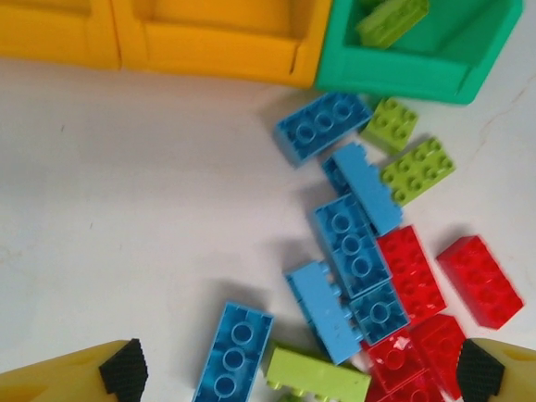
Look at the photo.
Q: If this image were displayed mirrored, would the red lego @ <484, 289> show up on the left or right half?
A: Left.
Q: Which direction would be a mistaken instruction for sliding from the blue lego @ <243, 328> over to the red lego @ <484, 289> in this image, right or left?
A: Left.
